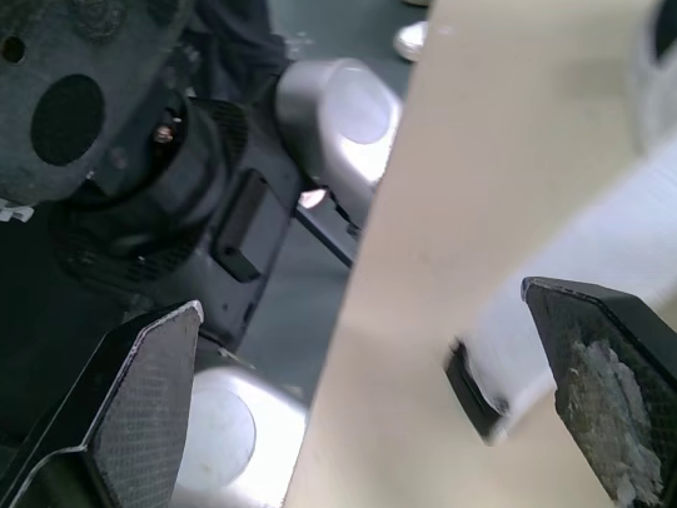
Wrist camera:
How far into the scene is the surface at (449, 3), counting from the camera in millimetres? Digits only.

193

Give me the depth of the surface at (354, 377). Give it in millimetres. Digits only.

137

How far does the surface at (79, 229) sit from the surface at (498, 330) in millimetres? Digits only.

226

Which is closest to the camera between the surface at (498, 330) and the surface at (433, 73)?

surface at (498, 330)

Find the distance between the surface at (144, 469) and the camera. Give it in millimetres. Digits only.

71

